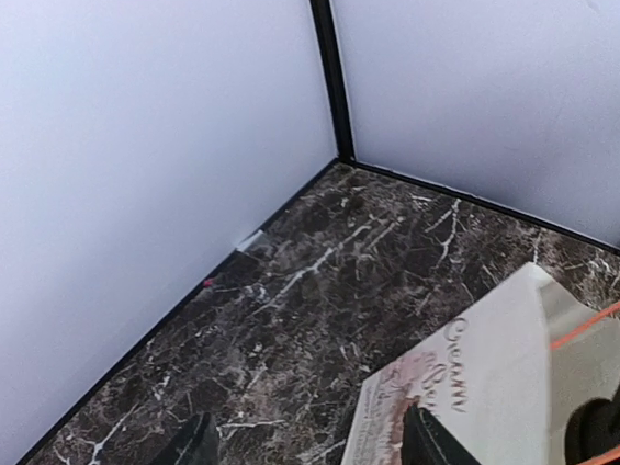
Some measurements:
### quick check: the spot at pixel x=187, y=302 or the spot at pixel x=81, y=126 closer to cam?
spot at pixel x=81, y=126

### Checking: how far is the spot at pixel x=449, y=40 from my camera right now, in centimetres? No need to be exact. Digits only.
58

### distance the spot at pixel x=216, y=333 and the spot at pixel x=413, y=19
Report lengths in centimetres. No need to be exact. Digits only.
65

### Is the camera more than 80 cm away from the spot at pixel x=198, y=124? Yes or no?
no

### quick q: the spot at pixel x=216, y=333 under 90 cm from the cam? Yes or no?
yes

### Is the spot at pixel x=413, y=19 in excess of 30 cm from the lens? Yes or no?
yes

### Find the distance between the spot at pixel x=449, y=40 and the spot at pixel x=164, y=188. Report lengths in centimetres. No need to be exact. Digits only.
55

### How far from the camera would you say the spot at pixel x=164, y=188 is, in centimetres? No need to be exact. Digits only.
57

